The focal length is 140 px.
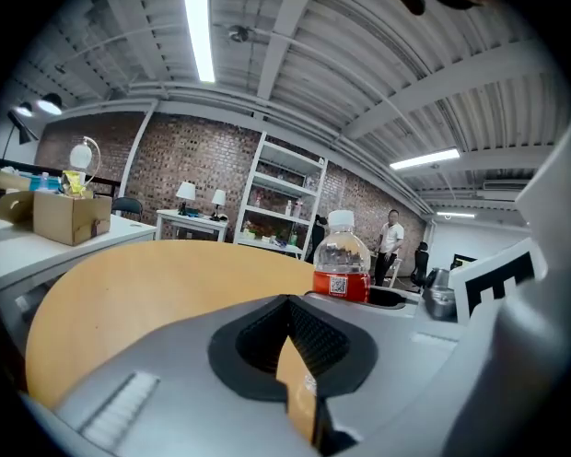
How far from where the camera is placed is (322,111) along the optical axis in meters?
1.948

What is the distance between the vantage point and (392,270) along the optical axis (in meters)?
3.581

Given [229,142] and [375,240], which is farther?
[375,240]

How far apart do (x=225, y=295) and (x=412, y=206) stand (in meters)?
5.520

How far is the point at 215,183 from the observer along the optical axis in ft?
6.731

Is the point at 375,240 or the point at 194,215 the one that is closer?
the point at 194,215

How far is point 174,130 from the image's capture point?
167.8 centimetres

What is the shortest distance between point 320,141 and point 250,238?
7.430ft

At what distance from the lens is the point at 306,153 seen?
2.448 m

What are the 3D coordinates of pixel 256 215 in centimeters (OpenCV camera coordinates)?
(-48.7, -22.4, 228.8)

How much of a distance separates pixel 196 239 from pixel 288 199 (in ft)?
5.589

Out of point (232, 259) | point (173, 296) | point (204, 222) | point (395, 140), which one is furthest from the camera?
point (395, 140)

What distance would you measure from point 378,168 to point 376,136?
67.9 centimetres

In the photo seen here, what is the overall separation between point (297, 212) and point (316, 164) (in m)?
0.736

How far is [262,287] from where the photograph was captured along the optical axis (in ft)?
1.419

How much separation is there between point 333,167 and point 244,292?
9.554ft

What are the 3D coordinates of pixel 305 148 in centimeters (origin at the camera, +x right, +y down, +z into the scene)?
(37.4, -151.0, 239.2)

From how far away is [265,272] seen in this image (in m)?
0.564

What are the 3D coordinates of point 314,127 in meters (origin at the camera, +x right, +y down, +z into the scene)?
(0.497, -1.734, 2.040)

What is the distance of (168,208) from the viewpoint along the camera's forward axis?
1.865 meters

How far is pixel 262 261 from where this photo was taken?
698 millimetres

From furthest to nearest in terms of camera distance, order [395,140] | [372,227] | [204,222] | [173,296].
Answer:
[372,227] → [395,140] → [204,222] → [173,296]

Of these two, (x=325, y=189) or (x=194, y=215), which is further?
(x=325, y=189)
